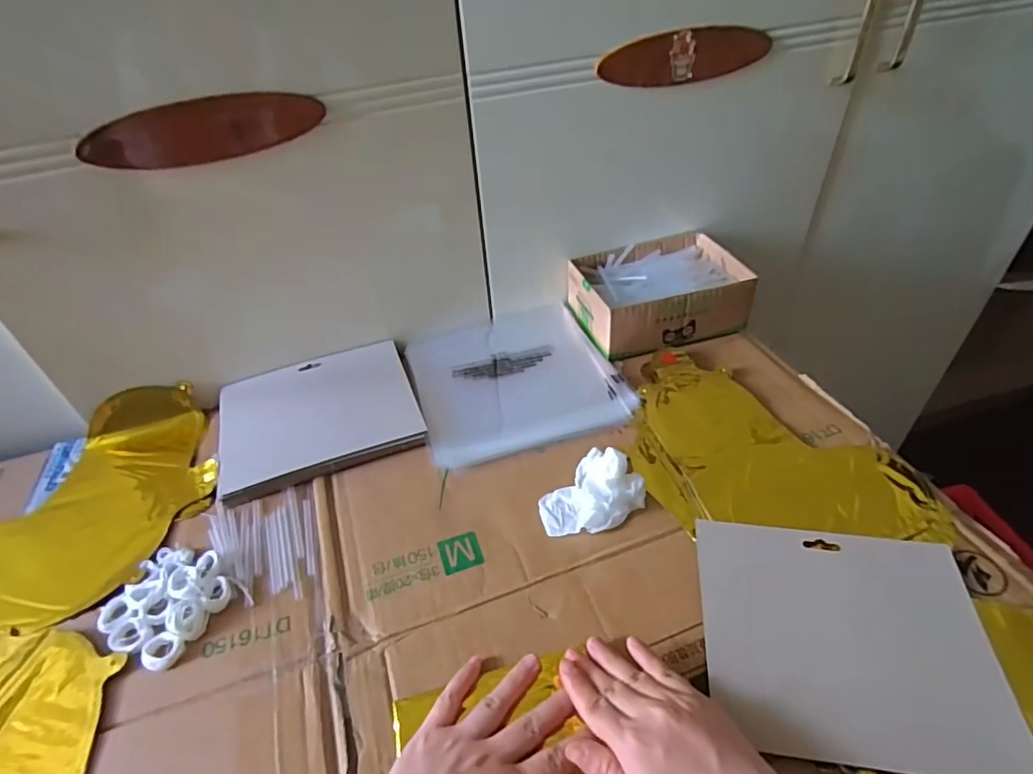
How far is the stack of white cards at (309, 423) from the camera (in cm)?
58.4
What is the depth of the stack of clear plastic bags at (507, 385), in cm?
62.1
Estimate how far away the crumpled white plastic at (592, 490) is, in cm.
48.1
